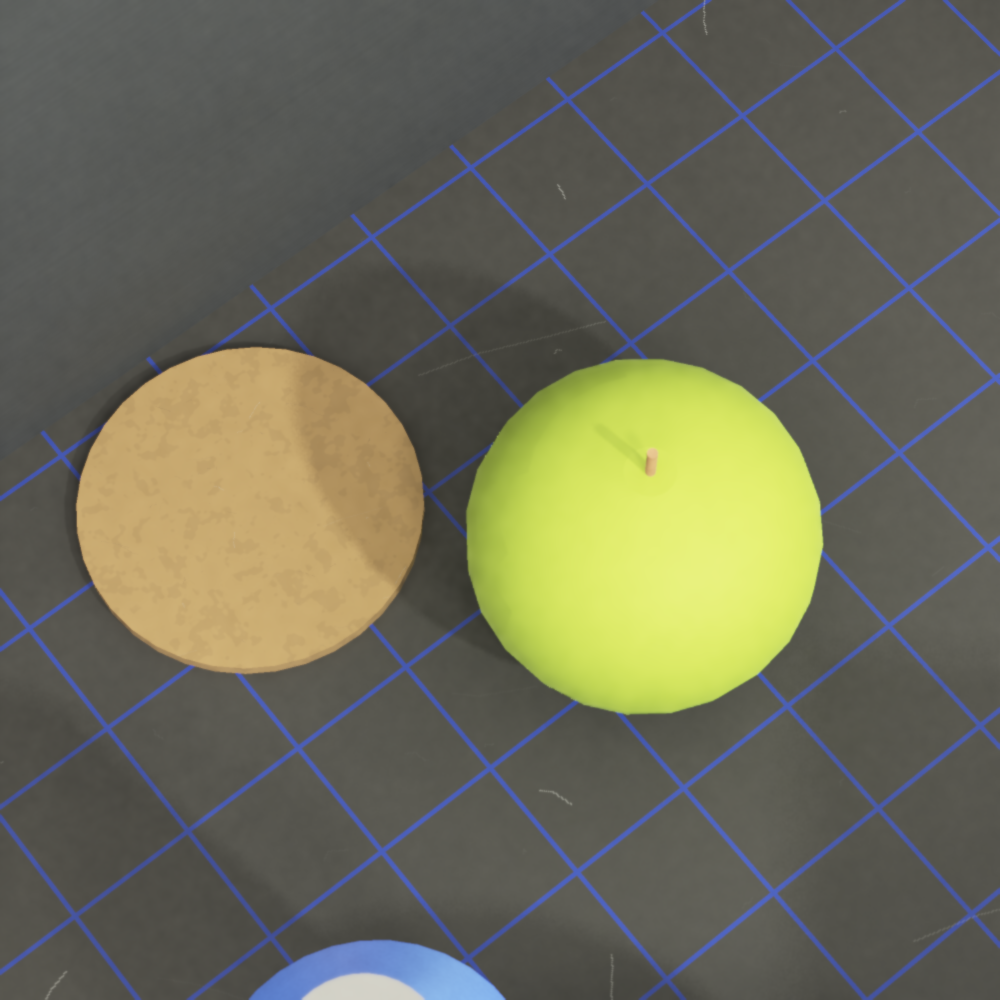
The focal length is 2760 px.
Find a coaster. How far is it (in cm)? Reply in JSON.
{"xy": [250, 510], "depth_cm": 68.6}
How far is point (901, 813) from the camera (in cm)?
65.9
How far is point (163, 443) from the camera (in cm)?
69.3
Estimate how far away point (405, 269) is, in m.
0.716
